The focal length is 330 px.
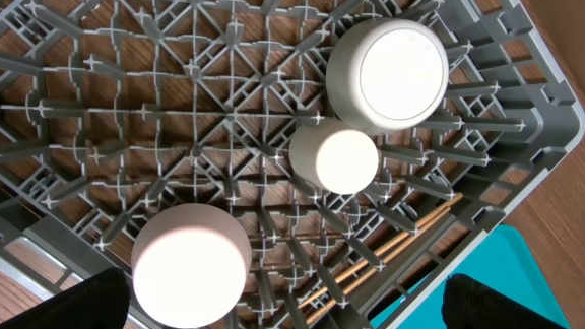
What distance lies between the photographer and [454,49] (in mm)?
344

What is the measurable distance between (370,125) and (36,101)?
0.328 m

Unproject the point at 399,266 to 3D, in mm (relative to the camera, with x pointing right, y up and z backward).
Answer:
(129, -123, -396)

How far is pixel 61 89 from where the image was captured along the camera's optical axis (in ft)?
1.080

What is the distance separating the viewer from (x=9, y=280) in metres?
0.340

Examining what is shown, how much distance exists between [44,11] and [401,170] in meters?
0.401

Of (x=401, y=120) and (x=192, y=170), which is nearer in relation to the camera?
(x=401, y=120)

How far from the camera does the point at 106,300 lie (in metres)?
0.083

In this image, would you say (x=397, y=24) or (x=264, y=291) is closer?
(x=397, y=24)

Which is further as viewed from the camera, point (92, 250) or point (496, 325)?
point (92, 250)

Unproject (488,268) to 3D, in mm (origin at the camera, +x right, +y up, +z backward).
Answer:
(287, -153, -481)

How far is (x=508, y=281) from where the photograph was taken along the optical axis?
1.618ft

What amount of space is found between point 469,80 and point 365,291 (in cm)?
29.6

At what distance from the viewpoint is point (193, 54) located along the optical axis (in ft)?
1.131

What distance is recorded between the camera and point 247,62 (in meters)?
0.353

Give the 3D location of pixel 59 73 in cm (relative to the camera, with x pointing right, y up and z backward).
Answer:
(-23.4, 9.1, -32.6)

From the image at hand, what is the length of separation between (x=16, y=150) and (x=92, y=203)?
3.29 inches

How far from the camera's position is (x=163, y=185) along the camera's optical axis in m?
0.353

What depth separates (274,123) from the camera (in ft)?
1.223

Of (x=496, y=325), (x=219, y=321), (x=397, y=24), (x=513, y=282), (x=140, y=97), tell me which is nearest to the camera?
(x=496, y=325)

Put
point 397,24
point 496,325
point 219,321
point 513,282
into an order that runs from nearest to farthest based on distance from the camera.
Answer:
point 496,325 < point 397,24 < point 219,321 < point 513,282

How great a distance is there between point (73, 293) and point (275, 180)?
0.312 metres

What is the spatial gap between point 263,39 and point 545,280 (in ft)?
1.806
